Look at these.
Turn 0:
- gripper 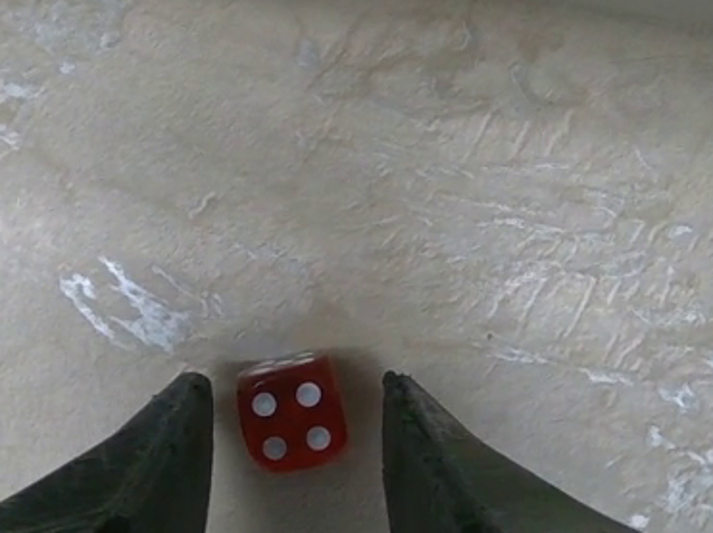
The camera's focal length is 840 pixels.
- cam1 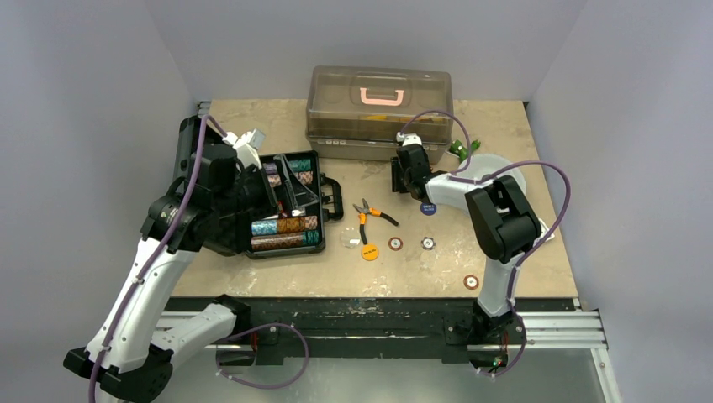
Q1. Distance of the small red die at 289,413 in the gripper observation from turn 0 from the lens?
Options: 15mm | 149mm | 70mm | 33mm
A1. 149mm

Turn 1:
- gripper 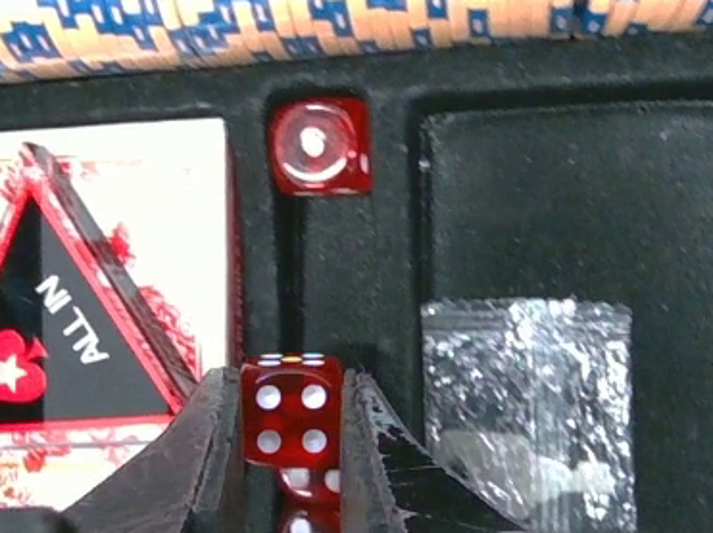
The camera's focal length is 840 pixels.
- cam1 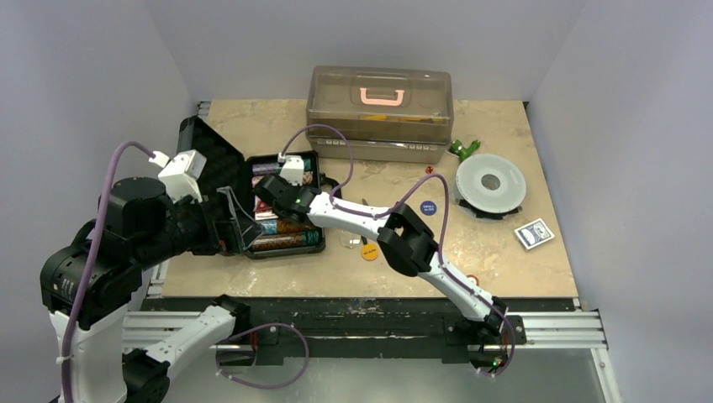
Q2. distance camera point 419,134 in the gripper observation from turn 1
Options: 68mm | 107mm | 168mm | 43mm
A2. 168mm

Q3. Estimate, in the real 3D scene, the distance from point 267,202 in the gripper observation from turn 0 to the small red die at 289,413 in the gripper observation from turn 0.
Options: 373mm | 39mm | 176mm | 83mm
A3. 39mm

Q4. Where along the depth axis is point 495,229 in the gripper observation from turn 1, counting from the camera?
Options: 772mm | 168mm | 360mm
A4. 168mm

